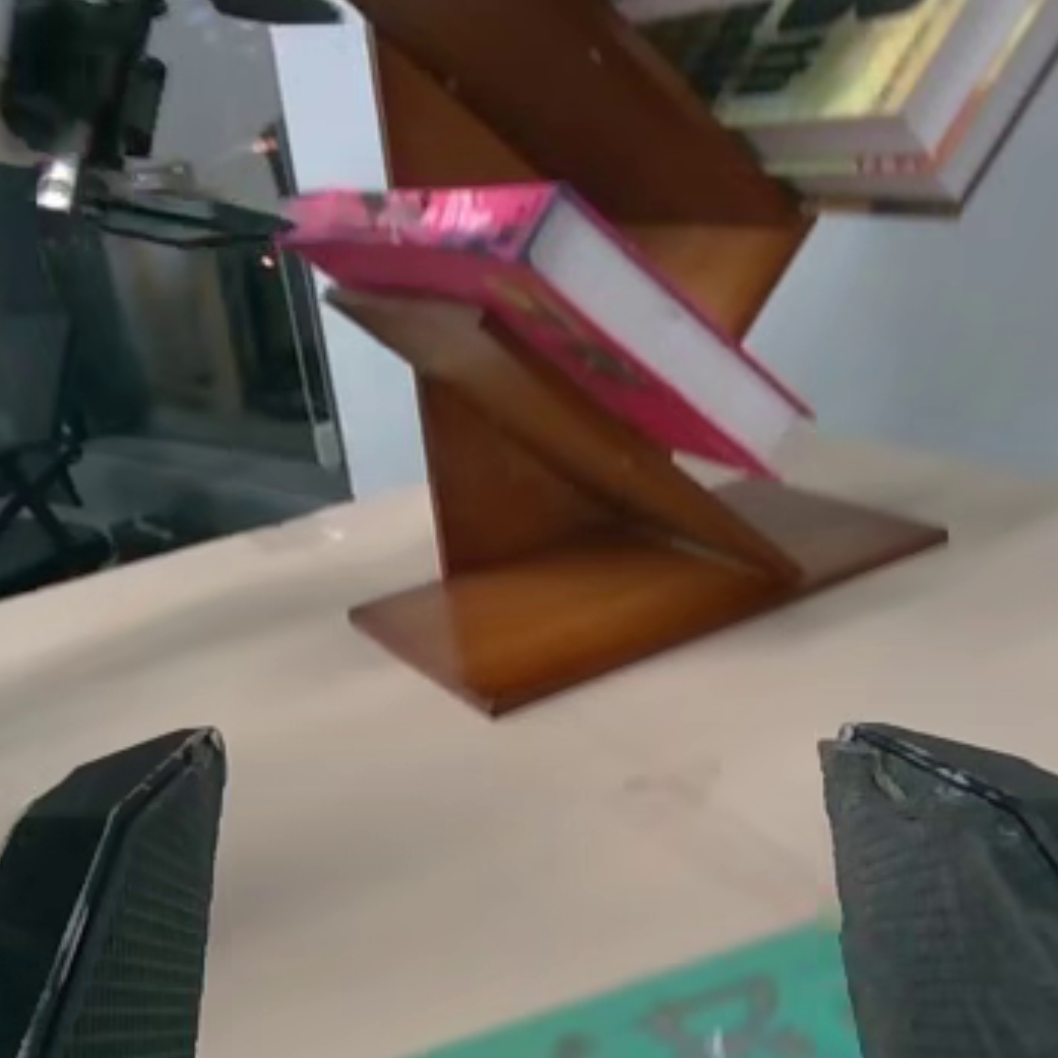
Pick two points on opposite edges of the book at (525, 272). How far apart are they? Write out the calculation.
True size ≈ 20.4 cm
Opposite edges: (368, 192), (806, 414)
Size in the image = √((806 - 368)² + (414 - 192)²) = 491 px
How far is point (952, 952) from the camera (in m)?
0.078
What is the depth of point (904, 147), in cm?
45.0
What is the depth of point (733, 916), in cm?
37.3
